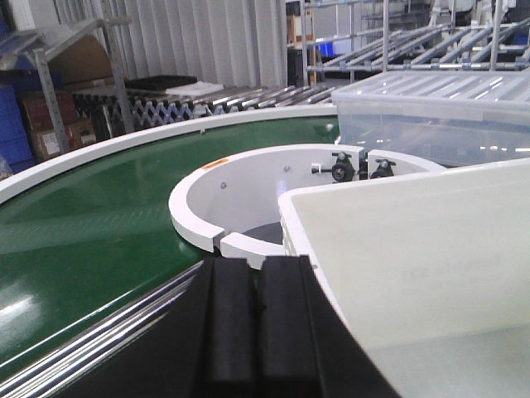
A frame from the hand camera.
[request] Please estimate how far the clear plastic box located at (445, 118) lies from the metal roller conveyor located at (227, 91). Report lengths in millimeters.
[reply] 1860 mm
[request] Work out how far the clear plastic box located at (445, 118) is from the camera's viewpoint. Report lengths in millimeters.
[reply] 1002 mm
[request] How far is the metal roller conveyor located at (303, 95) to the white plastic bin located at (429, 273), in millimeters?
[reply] 1936 mm
